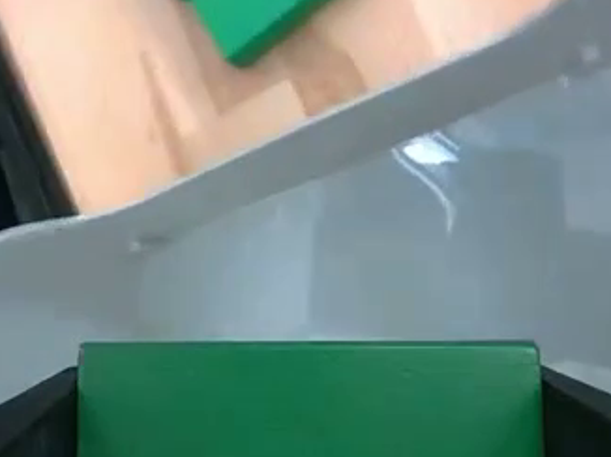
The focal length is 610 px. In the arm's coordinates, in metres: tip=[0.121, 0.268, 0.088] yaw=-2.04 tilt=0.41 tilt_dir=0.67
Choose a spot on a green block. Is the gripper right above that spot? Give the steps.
Green block: at (308, 420)
Spot straight below the gripper: (319, 397)
Gap right in the picture ≈ 0.000 m
Gap up in the picture ≈ -0.001 m
Picture right, in the arm's axes = (cos(yaw), sin(yaw)) = (cos(-2.04), sin(-2.04)) = (-0.452, -0.892)
Picture up, in the arm's axes = (-sin(yaw), cos(yaw)) = (0.892, -0.452)
Move = gap right × picture right + gap up × picture up = 0.000 × (-0.452, -0.892) + (-0.001) × (0.892, -0.452) = (-0.001, 0.000) m
Target = tip + move = (0.121, 0.268) + (-0.001, 0.000) = (0.120, 0.268) m
Distance to move = √((-0.001)² + 0.000²) = 0.001 m
Lined up (within 0.02 m)? 0.001 < 0.02, so yes
